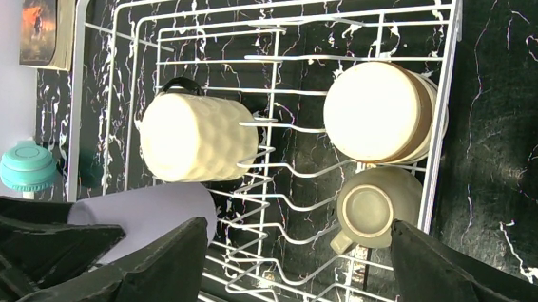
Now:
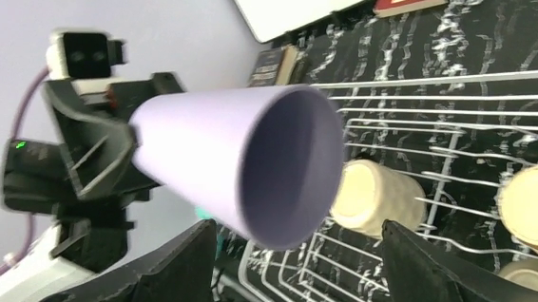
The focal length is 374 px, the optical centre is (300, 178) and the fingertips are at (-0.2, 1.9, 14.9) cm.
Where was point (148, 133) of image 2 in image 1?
out of view
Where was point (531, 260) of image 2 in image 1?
[369, 171]
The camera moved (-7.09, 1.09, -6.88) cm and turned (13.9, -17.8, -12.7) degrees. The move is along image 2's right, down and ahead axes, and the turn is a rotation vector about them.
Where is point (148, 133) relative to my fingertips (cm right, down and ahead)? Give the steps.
In image 1: out of view, so can't triangulate
Estimated depth: about 22.5 cm
Right of the camera = (x - centre x) * depth / focal length = (148 - 300) * 22.5 / 374 = -9.1 cm
Down from the camera = (y - centre y) * depth / focal length = (133 - 178) * 22.5 / 374 = -2.7 cm
From the fingertips = (right, down, depth) - fingertips = (-9.1, -2.7, 22.5) - (-0.2, 1.9, 14.9) = (-8.9, -4.6, 7.6) cm
Would closing now pinch that exact spot? no
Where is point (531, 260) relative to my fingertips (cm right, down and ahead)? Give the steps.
In image 1: (369, 171)
Lens distortion: small
Corrected for the turn = (369, 171) rotated by (-13.9, 17.8, 12.7) degrees = (494, 300)
Parallax in y = 300 - 260 = 40 px
Pixels from centre = 300 - 178 = 122 px
Depth = (focal length * move down - pixels from centre * move ahead) / parallax = (374 * 1.09 - 122 * (-6.88)) / 40 = (407.66 - (-839.36)) / 40 = 1247.02 / 40 = 31.2 cm
Right of the camera: about 19.6 cm
Down from the camera: about 6.9 cm
From the fingertips = (right, down, depth) - fingertips = (19.6, 6.9, 31.2) - (-0.2, 1.9, 14.9) = (19.8, 5.0, 16.3) cm
Would closing now pinch that exact spot? no
